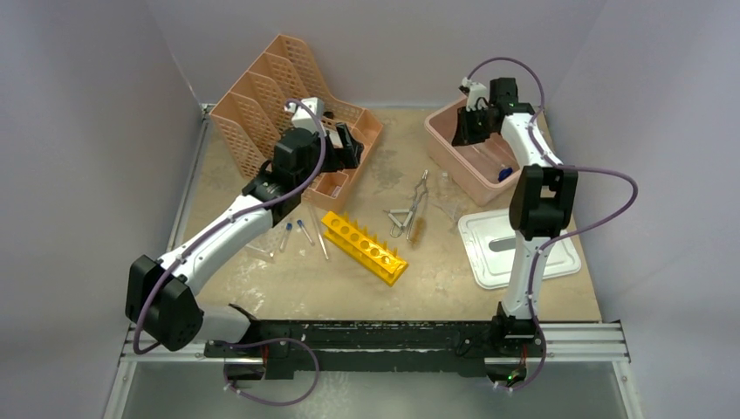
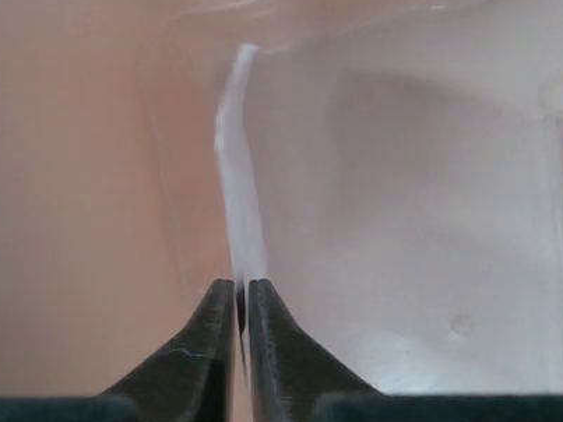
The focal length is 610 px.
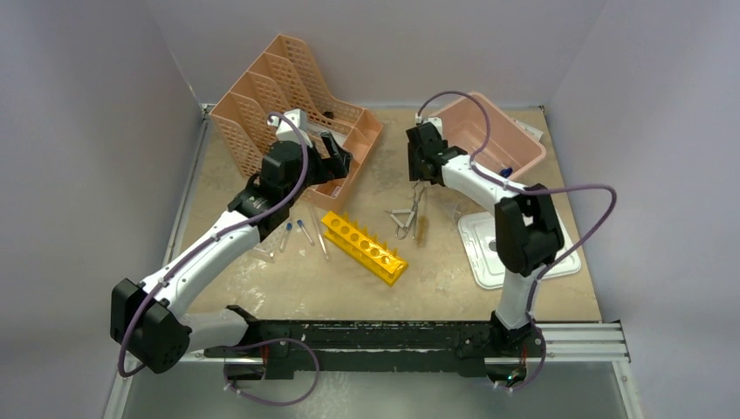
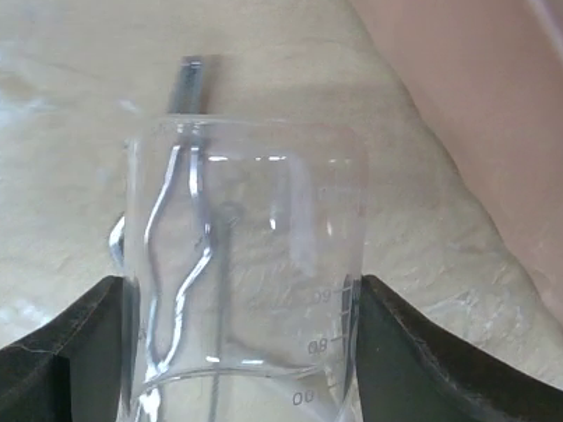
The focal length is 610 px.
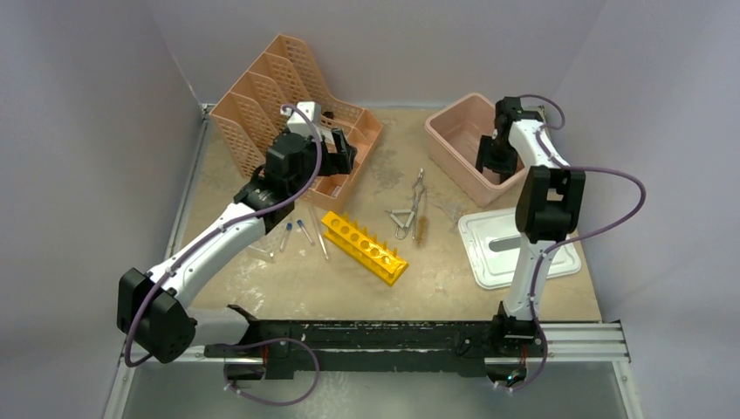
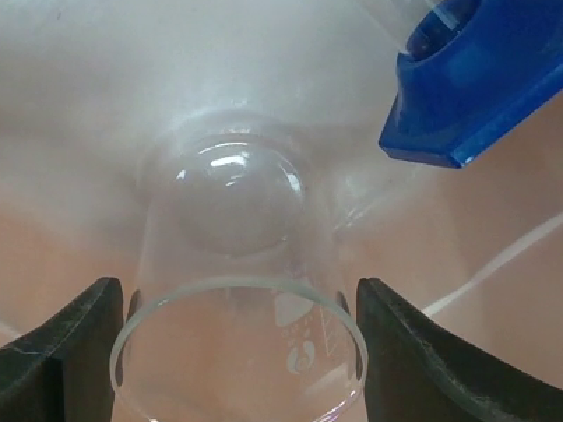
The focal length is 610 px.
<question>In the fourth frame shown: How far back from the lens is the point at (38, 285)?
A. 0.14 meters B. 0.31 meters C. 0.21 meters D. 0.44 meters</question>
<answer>C</answer>
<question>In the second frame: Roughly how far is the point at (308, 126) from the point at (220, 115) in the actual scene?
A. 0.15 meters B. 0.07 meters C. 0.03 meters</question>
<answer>C</answer>
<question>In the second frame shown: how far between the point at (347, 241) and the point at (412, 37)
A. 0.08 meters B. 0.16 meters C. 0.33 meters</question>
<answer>A</answer>
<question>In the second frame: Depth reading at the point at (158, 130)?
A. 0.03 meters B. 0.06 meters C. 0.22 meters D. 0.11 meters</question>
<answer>C</answer>
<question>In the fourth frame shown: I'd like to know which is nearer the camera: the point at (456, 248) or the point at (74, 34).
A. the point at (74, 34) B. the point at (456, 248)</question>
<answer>A</answer>
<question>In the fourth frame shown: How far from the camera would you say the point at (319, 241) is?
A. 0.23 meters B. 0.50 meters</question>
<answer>A</answer>
